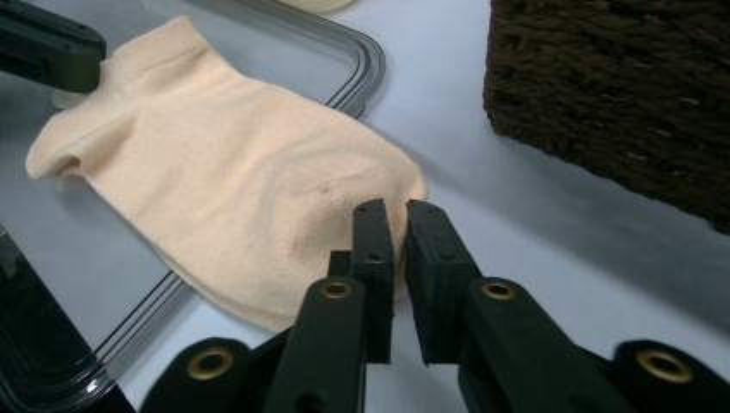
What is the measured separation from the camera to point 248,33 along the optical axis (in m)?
0.209

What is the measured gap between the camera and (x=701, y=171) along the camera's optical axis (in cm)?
10.5

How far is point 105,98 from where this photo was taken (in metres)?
0.175

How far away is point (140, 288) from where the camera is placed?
14.3cm

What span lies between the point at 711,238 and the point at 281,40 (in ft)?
0.659

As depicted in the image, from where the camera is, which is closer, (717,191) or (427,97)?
(717,191)

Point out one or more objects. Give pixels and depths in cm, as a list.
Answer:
- dark wicker basket [620, 85]: 10.2 cm
- peach ankle sock [233, 181]: 13.8 cm

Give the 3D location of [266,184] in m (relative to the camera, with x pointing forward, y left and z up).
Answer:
(0.121, 0.032, 0.007)

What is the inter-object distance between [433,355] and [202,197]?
10.3 cm

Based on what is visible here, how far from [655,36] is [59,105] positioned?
0.263 meters

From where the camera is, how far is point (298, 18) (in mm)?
203

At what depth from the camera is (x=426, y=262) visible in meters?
0.077

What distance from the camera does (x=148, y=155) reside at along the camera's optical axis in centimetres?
15.8

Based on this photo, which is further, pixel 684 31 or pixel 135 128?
pixel 135 128

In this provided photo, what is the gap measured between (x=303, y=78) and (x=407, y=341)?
131 mm

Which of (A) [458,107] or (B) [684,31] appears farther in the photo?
(A) [458,107]

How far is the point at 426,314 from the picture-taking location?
0.251 ft

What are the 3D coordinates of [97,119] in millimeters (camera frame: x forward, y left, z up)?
(171, 123, 40)
